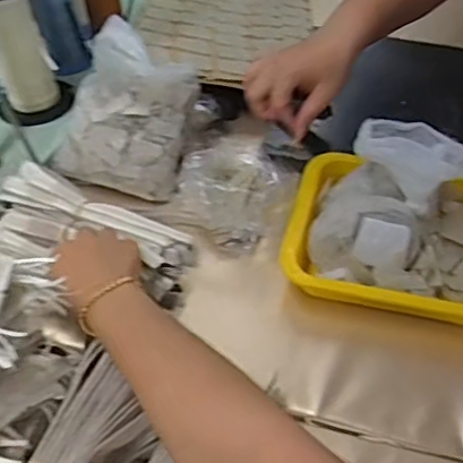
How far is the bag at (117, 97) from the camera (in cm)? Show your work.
Endpoints: (121, 16), (68, 176)
Real size: about 19.0 cm
Size in the image = sqrt((121 - 68)^2 + (176 - 16)^2) = 169 px
Focal length: about 630 px
Distance from the camera = focal length * real size / size in the image = 630 * 19.0 / 169 = 70.8 cm
